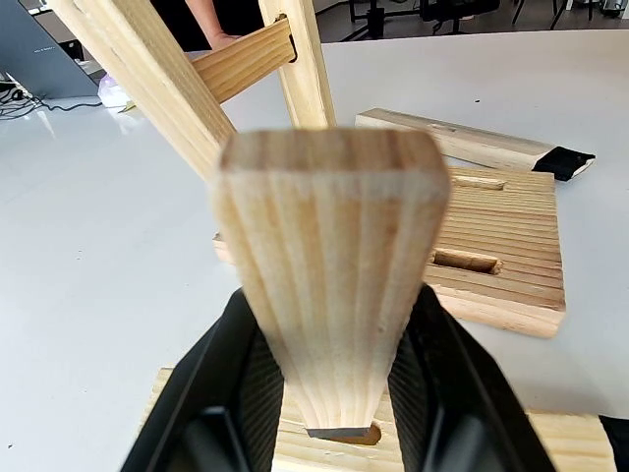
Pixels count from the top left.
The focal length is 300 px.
What's the depth of the spot at pixel (x=272, y=344) in this frame (m)? Just the number. Answer: 0.07
For the spot at pixel (x=94, y=296) and the loose crossbar at (x=328, y=275), whose distance to the camera is larger? Answer: spot at pixel (x=94, y=296)
Report the point-to-point distance between the spot at pixel (x=231, y=83) and the loose crossbar at (x=328, y=275). Report lengths in m. Just the number. Answer: 0.18
Is the spot at pixel (x=119, y=309) in front of the spot at pixel (x=231, y=83), as seen from the camera? Reply YES or NO. Answer: NO
Measured from the camera, is the spot at pixel (x=493, y=199) farther than the spot at pixel (x=89, y=15)? Reply YES or NO. Answer: YES
What's the distance from my viewpoint to the spot at pixel (x=39, y=388) (m)? Just the number. Answer: 0.20
Now find how far the spot at pixel (x=119, y=309) is from the spot at pixel (x=94, y=296). Report lengths in m. Just the number. Answer: 0.03
how far the spot at pixel (x=272, y=344) from the spot at pixel (x=39, y=388)
Report lengths in m. Just the number. Answer: 0.23
